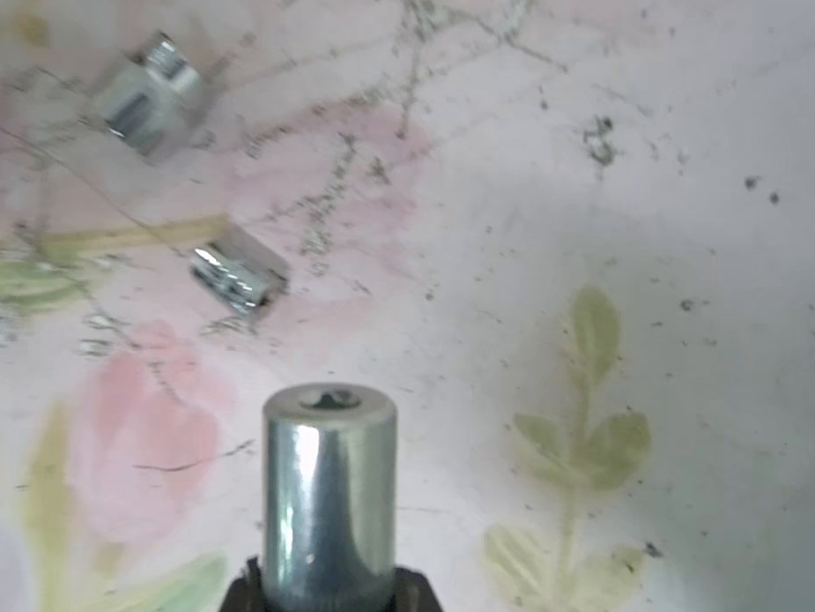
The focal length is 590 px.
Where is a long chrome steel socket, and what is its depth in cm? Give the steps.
Pixel: (326, 564)
Edges: (261, 574), (394, 576)
Span in pixels = √((394 − 261)² + (576 − 574)²) = 133 px
Actual span ≈ 1.8 cm
Distance from the camera = focal length × actual span ÷ span in pixels = 590 × 1.8 ÷ 133 = 8.0 cm
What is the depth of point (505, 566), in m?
0.169
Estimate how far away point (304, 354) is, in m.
0.194
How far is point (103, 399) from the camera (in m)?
0.218
